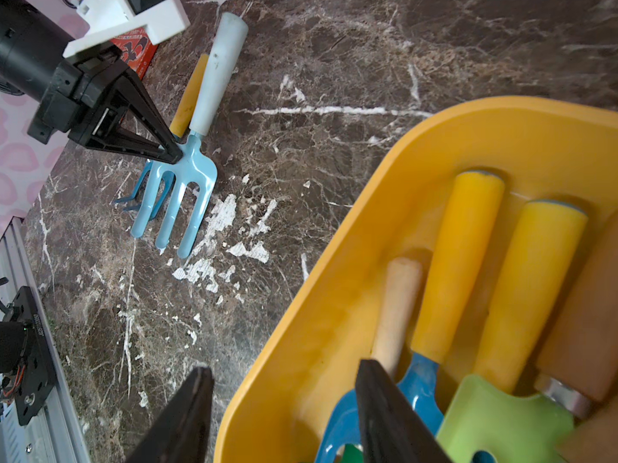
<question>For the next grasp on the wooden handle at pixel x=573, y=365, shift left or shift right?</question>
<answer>right</answer>
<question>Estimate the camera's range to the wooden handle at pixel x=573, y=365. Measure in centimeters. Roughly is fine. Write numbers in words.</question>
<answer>twelve centimetres</answer>
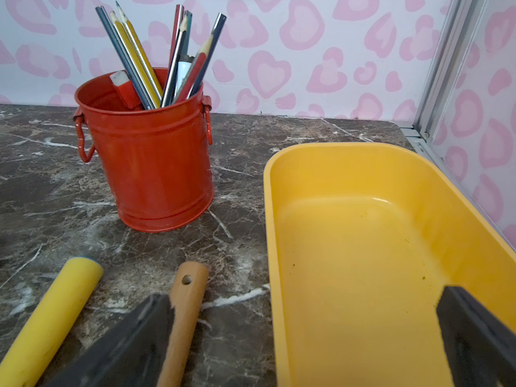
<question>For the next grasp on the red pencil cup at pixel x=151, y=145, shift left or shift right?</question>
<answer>left</answer>
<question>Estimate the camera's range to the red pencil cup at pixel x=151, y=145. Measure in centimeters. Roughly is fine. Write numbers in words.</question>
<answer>twenty-one centimetres</answer>
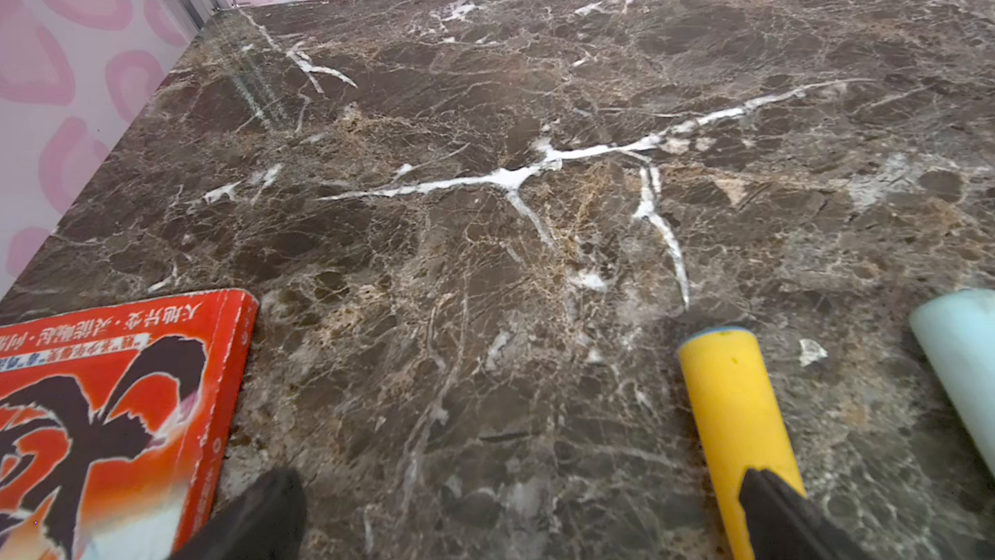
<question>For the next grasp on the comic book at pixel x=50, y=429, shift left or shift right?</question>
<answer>left</answer>
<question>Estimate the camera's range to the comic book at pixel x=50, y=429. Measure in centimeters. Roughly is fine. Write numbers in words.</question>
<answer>seventeen centimetres</answer>
